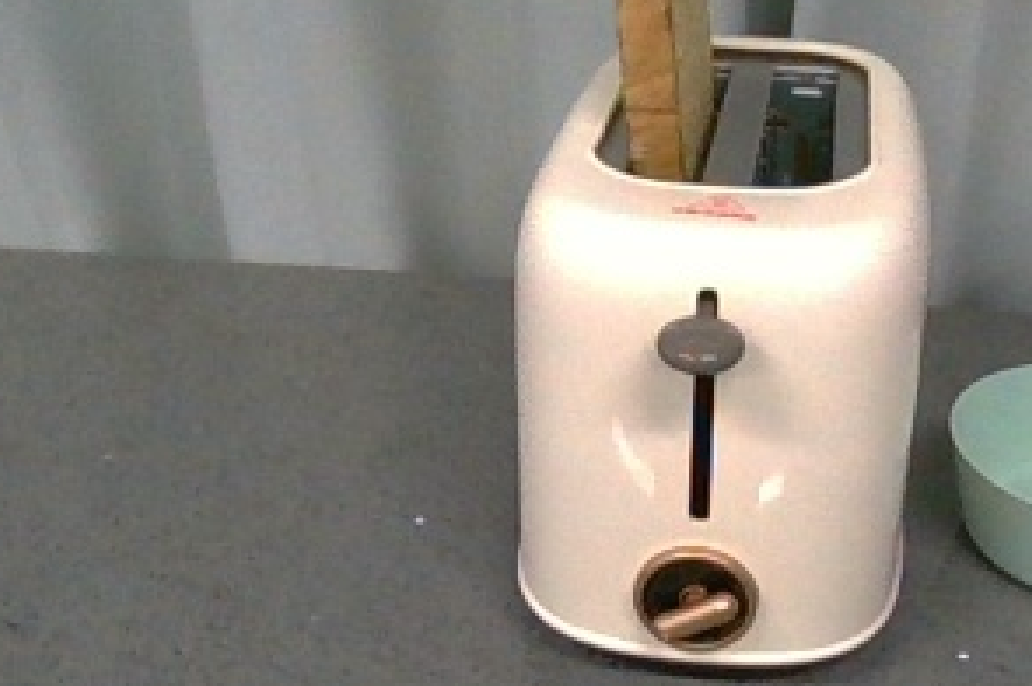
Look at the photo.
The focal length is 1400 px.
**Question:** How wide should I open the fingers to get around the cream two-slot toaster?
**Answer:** 4.7 inches.

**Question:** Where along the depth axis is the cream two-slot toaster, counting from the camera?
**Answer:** 15.4 inches.

